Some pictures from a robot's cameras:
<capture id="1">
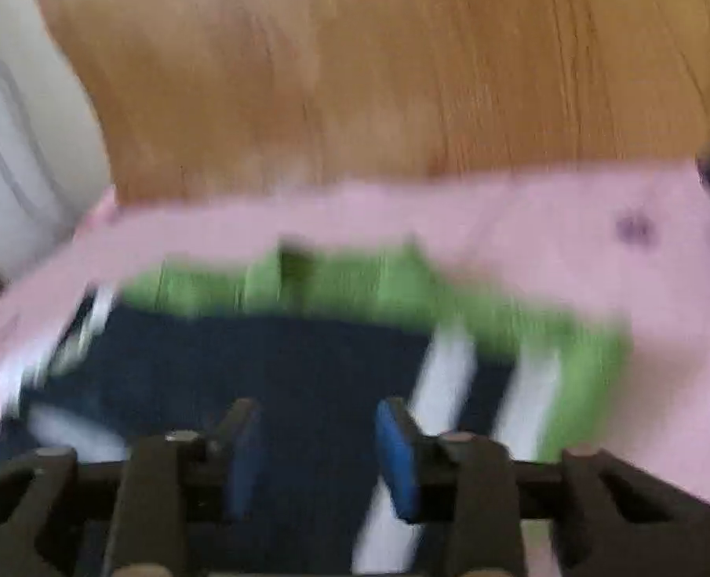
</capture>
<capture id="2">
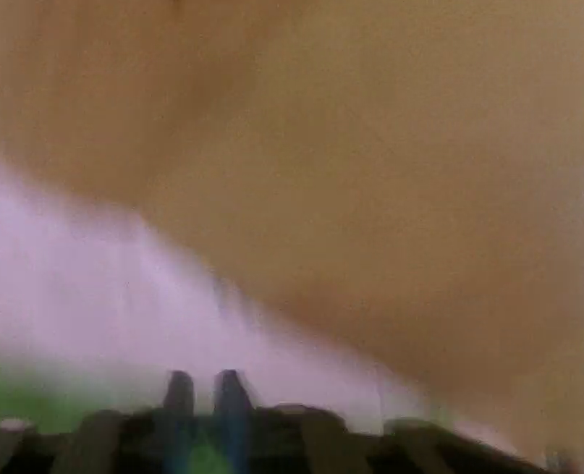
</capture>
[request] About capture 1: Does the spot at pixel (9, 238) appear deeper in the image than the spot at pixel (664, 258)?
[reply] yes
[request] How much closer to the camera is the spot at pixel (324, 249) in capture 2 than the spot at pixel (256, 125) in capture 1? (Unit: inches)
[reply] 7.9 in
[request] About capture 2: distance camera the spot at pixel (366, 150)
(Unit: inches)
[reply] 8.7 in
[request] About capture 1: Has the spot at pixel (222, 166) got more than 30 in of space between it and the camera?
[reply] no
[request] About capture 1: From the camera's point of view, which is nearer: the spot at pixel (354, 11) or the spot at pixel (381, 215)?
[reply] the spot at pixel (354, 11)
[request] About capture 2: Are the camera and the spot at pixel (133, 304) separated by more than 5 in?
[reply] yes
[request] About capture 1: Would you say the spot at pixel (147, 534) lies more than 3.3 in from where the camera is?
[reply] no
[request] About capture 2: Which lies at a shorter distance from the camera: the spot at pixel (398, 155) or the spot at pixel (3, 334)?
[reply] the spot at pixel (3, 334)
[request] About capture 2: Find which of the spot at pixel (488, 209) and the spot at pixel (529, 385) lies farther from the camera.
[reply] the spot at pixel (529, 385)
